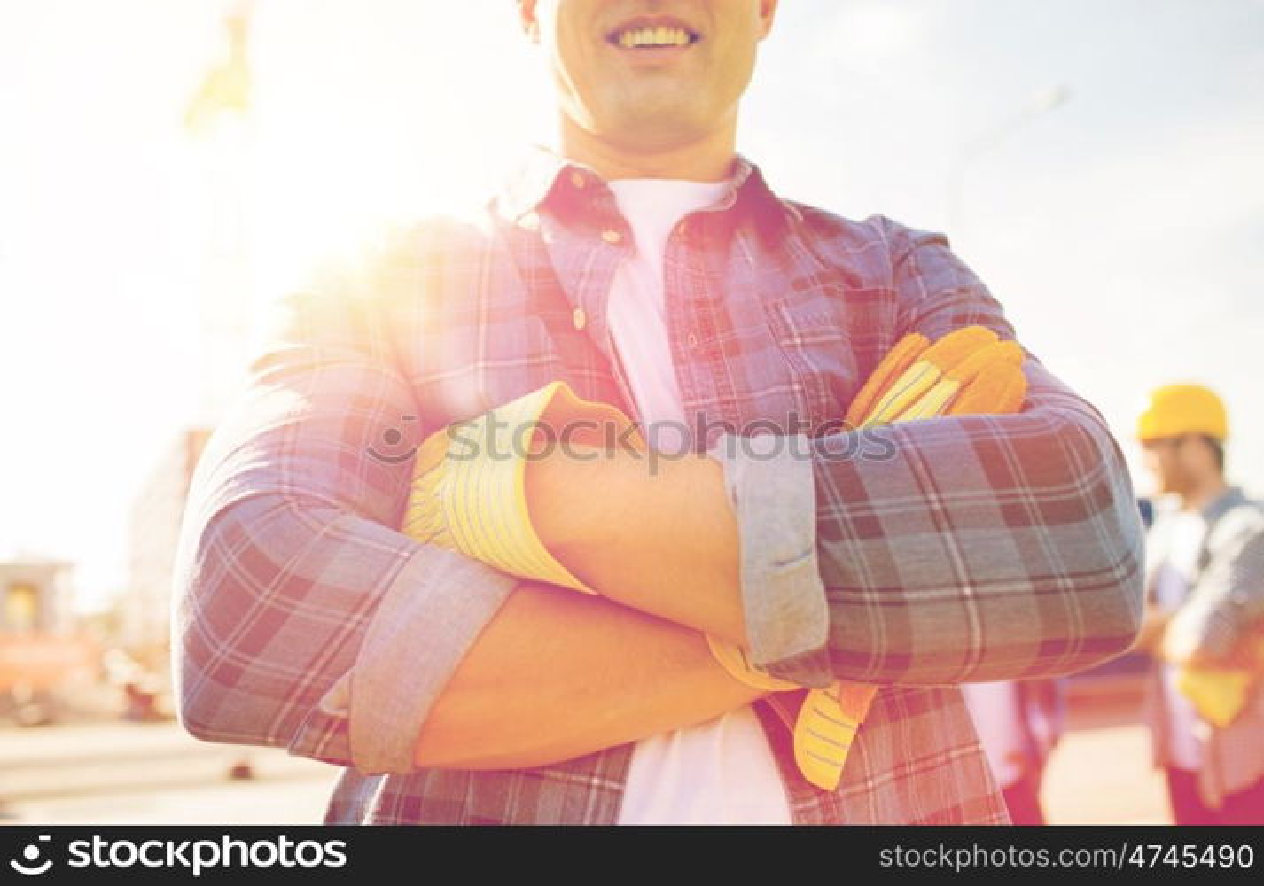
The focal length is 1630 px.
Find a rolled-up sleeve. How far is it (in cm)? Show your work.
Pixel: (321, 550)
Edges: (314, 755), (325, 273)
Apparent size = sqrt((325 - 314)**2 + (755 - 273)**2) = 482 px
Real size ~ 27.8 cm
Distance from the camera = focal length * real size / apparent size = 1630 * 27.8 / 482 = 94.0 cm
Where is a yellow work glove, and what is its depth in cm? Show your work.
Pixel: (896, 401)
Edges: (796, 762), (967, 326)
Apparent size = sqrt((967 - 796)**2 + (762 - 326)**2) = 468 px
Real size ~ 28.7 cm
Distance from the camera = focal length * real size / apparent size = 1630 * 28.7 / 468 = 100.0 cm
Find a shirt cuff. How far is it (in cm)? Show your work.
Pixel: (779, 553)
Edges: (759, 435), (800, 684)
Apparent size = sqrt((800 - 759)**2 + (684 - 435)**2) = 252 px
Real size ~ 13.9 cm
Distance from the camera = focal length * real size / apparent size = 1630 * 13.9 / 252 = 89.9 cm
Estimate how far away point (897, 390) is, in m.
1.021
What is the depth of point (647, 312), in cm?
108.5
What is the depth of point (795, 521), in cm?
89.6
